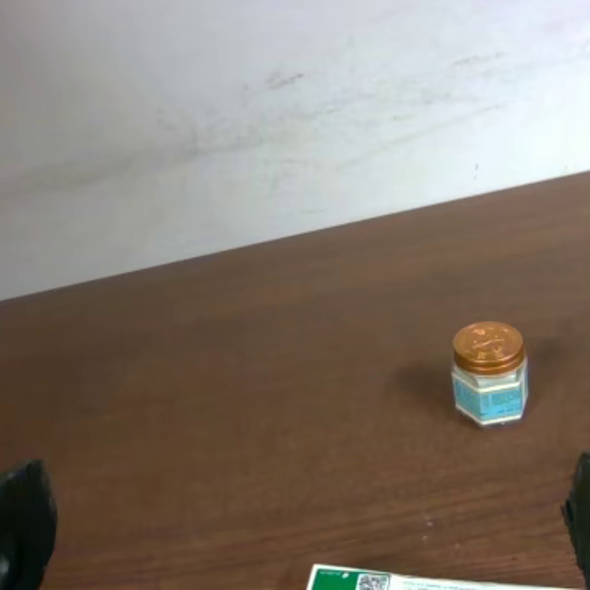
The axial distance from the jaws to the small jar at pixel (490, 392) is 17.7 centimetres.
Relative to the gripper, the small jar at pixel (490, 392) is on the right.
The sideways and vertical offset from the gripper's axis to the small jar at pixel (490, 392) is 9.9 centimetres to the right and 11.0 centimetres down.
